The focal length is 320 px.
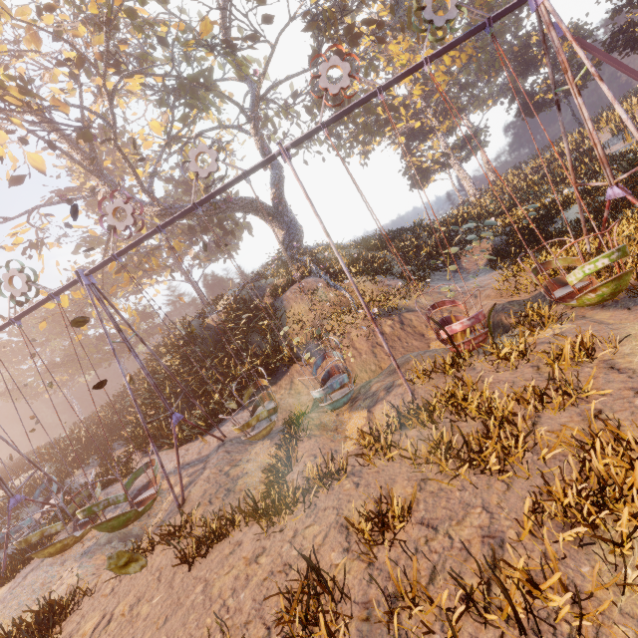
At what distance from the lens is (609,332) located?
4.96 metres

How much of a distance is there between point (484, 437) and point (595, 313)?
475 cm

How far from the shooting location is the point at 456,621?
270 centimetres

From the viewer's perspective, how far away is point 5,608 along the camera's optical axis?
24.4 ft

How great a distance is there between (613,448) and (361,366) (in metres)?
7.93

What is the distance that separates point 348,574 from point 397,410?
123 inches

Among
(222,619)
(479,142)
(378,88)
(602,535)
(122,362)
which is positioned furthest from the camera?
(122,362)

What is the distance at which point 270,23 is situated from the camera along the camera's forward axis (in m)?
16.8

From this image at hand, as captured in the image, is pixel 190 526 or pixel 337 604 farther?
pixel 190 526

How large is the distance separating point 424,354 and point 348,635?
6.67 m

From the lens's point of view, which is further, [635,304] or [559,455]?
[635,304]

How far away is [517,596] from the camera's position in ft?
8.94

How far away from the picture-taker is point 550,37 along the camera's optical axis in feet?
21.8

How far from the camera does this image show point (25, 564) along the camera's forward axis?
8.82m

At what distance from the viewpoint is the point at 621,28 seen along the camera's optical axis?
71.1 feet

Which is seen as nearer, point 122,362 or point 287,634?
point 287,634

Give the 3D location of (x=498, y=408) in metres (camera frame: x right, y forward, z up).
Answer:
(2.63, 4.66, -1.30)

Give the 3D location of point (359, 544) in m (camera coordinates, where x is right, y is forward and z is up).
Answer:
(0.51, 4.02, -2.85)

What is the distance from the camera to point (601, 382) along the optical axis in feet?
14.7

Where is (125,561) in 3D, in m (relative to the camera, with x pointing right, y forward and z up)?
(-1.61, 2.65, -2.01)

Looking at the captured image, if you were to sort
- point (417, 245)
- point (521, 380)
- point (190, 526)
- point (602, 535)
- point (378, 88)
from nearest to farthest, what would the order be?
point (602, 535) < point (521, 380) < point (190, 526) < point (378, 88) < point (417, 245)

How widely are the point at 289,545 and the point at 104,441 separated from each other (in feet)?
64.0

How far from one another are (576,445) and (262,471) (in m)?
6.12
